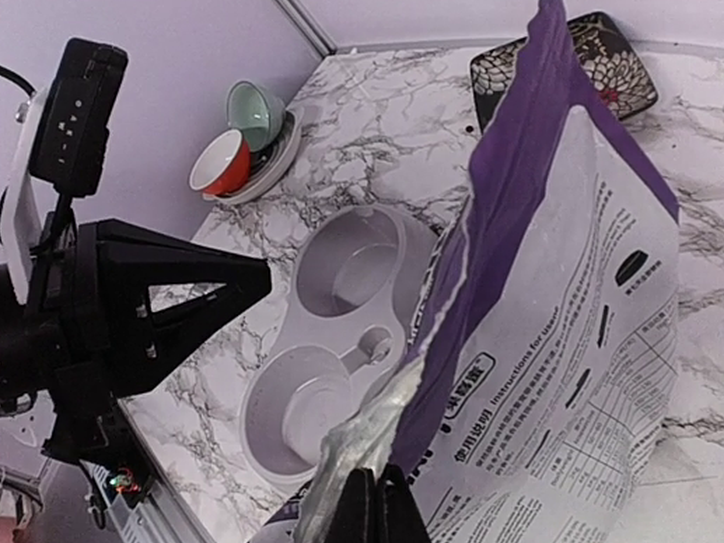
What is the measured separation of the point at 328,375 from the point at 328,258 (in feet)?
0.431

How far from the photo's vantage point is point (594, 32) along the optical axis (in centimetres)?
48.2

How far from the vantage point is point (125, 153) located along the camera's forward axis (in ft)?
2.300

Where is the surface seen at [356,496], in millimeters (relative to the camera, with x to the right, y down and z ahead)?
(-1, 40, 79)

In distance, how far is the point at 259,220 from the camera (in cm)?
69.0

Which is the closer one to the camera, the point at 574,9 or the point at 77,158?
the point at 77,158

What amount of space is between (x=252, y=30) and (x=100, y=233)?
2.466ft

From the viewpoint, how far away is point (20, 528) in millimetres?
663

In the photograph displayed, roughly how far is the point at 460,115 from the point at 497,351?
50.4cm

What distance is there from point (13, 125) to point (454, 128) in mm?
636

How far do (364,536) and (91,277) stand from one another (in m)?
0.132

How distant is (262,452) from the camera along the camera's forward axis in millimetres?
425

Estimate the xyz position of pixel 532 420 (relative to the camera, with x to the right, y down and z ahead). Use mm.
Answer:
(49, 44, 130)

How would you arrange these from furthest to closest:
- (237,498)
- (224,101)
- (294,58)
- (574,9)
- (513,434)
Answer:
(294,58) > (224,101) > (574,9) > (237,498) > (513,434)

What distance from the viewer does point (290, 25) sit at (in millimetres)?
841

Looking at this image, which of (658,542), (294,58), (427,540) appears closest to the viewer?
(427,540)

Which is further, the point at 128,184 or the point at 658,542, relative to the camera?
the point at 128,184

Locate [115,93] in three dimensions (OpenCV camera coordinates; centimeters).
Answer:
(-8.3, -5.8, 13.9)

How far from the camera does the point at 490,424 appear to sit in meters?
0.118

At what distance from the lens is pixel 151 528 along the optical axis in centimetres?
50.7

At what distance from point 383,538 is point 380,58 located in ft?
2.558

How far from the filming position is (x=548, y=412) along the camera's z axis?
13.4cm

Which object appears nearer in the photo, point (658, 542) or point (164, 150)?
point (658, 542)
